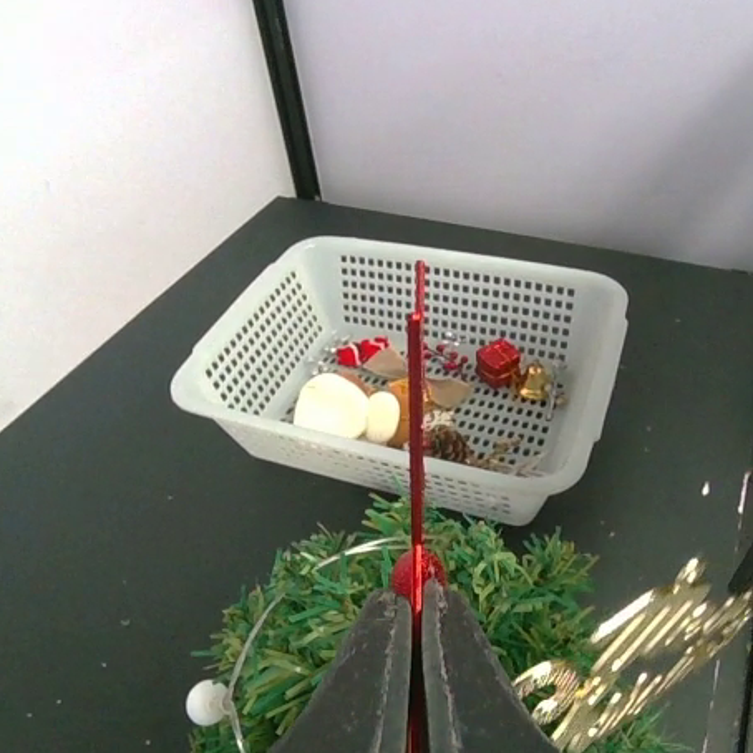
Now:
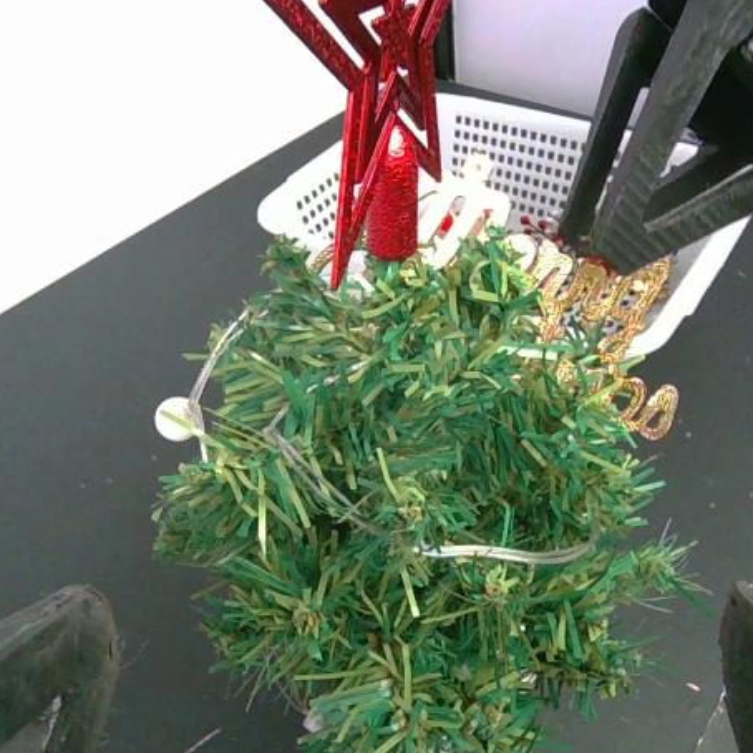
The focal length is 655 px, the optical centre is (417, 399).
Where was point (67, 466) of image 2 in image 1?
[7, 696]
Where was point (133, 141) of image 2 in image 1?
[13, 320]
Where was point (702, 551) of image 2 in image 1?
hidden
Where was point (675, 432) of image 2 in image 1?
[601, 534]
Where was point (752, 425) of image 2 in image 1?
[662, 514]
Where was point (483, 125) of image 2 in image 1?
[370, 262]
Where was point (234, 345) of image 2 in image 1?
[256, 649]
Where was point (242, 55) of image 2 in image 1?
[114, 214]
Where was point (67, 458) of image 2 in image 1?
[5, 686]
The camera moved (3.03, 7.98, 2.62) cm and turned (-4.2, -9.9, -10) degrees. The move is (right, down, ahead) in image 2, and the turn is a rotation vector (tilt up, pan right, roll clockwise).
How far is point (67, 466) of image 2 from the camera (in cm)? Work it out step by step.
Match in image 1: (7, 696)
Lens distortion: small
Corrected for the turn = (7, 696) rotated by (4.2, 9.9, 10) degrees = (123, 560)
Parallax in y = 560 - 466 = 94 px
Pixels from centre = 560 - 399 = 161 px
Depth = (focal length * move down - pixels from centre * move ahead) / parallax = (655 * 7.98 - 161 * 2.62) / 94 = (5226.9 - 421.82) / 94 = 4805.08 / 94 = 51.1 cm
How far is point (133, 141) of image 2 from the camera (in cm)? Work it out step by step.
Match in image 1: (13, 320)
Lens distortion: small
Corrected for the turn = (13, 320) rotated by (4.2, 9.9, 10) degrees = (172, 224)
Parallax in y = 224 - 141 = 83 px
Pixels from centre = 224 - 399 = -175 px
Depth = (focal length * move down - pixels from centre * move ahead) / parallax = (655 * 7.98 - (-175) * 2.62) / 83 = (5226.9 - (-458.5)) / 83 = 5685.4 / 83 = 68.5 cm
